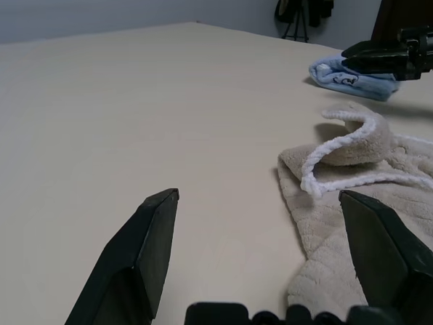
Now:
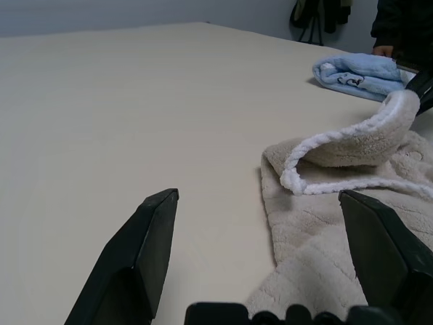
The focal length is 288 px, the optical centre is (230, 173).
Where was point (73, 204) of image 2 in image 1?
[113, 211]
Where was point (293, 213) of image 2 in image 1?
[316, 209]
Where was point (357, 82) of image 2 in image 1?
[351, 81]
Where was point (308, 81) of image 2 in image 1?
[304, 80]
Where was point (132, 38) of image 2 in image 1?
[127, 43]
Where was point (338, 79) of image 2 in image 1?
[334, 79]
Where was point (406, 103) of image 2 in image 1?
moved
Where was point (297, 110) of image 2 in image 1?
[299, 111]
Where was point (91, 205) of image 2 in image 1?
[131, 211]
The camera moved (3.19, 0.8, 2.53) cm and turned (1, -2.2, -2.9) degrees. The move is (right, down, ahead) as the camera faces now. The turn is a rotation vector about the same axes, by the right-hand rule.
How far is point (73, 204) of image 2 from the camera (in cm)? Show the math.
Match in image 1: (113, 211)
Lens distortion: small
Corrected for the turn = (113, 211) rotated by (-1, 2.2, 2.9) degrees = (124, 210)
Parallax in x = 124 - 73 = 51 px
Pixels from centre = 124 - 230 = -106 px
Depth = (focal length * move right - pixels from centre * move ahead) / parallax = (288 * 3.19 - (-106) * 2.53) / 51 = (918.72 - (-268.18)) / 51 = 1186.9 / 51 = 23.3 cm
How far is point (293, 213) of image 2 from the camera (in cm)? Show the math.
Match in image 1: (316, 209)
Lens distortion: small
Corrected for the turn = (316, 209) rotated by (-1, 2.2, 2.9) degrees = (326, 219)
Parallax in x = 326 - 293 = 33 px
Pixels from centre = 326 - 230 = 96 px
Depth = (focal length * move right - pixels from centre * move ahead) / parallax = (288 * 3.19 - 96 * 2.53) / 33 = (918.72 - 242.88) / 33 = 675.84 / 33 = 20.5 cm
